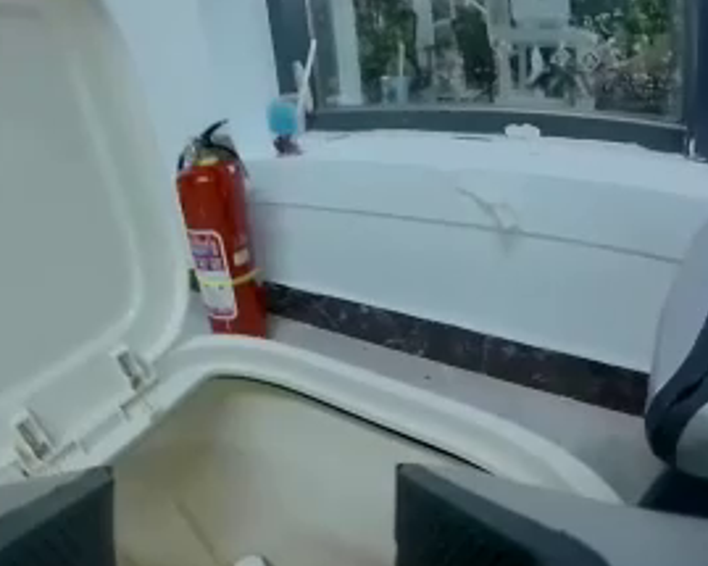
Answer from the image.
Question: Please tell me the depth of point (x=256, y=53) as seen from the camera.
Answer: about 85.4 cm

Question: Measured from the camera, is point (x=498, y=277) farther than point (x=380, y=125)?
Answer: no

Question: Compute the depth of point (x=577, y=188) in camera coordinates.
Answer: about 57.4 cm

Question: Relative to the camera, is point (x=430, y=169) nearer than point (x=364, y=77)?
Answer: yes

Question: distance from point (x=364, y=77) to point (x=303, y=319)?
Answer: about 64.2 cm

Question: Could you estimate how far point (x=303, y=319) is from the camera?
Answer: about 95.2 cm

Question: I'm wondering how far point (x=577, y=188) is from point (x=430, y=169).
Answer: about 22.9 cm

